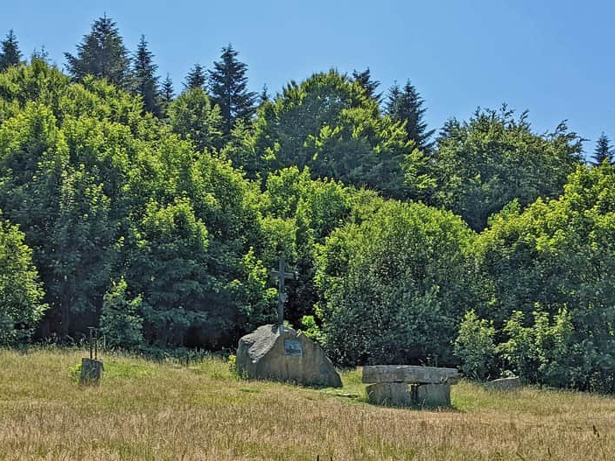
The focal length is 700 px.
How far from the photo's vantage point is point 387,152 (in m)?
51.3

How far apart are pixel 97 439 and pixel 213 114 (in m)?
47.6

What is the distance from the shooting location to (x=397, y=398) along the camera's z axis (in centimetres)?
1996

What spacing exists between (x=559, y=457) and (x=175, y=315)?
2409 cm

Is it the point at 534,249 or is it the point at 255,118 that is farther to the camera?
the point at 255,118

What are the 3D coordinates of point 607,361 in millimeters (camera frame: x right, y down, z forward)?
(11502, 5031, 26455)

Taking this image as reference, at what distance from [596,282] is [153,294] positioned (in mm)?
19565

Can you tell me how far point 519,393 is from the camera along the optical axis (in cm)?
2272

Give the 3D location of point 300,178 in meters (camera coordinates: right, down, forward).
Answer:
(-0.41, -3.14, 41.98)

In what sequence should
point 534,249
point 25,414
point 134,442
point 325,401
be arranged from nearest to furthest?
point 134,442 → point 25,414 → point 325,401 → point 534,249

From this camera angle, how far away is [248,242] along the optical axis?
3734 cm

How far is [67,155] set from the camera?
33265mm

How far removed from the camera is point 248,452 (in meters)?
10.4

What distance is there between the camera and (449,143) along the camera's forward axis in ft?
169

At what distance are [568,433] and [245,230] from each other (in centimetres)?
2540

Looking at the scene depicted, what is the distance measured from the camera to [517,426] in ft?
49.6

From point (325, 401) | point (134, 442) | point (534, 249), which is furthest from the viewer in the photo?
point (534, 249)

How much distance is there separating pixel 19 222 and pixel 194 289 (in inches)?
330

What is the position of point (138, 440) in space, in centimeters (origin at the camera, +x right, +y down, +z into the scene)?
(-257, 320, 1079)

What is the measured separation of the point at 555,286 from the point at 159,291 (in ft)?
58.9

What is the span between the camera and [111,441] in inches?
421

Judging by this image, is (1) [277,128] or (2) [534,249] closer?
(2) [534,249]

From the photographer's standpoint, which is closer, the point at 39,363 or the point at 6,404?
the point at 6,404
